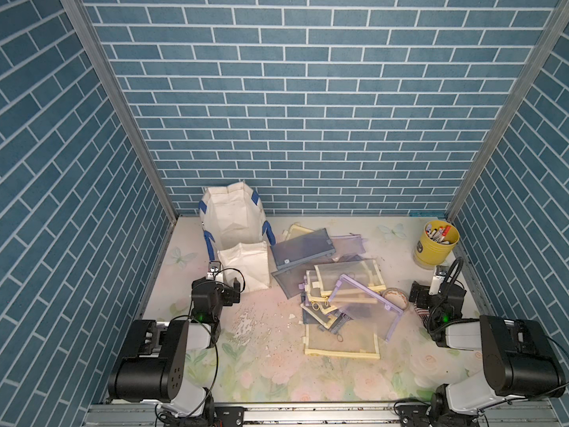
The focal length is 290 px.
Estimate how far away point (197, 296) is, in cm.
71.3
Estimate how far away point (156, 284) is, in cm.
102.1
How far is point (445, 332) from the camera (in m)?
0.697
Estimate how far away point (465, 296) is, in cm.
78.6
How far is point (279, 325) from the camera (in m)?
0.928
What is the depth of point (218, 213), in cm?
107.0
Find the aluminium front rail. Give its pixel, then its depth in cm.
(379, 424), 76.5 cm
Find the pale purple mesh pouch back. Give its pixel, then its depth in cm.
(354, 243), 112.6 cm
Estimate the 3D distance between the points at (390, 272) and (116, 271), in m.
0.913
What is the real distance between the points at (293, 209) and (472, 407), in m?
0.900
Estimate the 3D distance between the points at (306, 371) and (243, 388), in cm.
18.3
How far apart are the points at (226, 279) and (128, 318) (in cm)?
36.1
